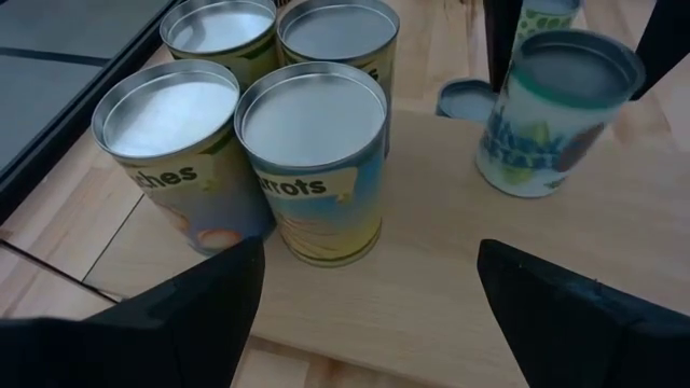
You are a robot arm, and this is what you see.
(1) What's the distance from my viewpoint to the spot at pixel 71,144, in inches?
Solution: 14 in
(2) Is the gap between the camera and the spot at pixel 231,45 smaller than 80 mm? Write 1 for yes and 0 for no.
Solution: 0
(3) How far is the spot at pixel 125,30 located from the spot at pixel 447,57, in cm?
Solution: 262 cm
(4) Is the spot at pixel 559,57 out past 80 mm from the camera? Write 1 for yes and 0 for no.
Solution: 1
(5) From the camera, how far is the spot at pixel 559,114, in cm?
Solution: 18 cm
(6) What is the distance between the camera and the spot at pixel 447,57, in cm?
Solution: 41 cm
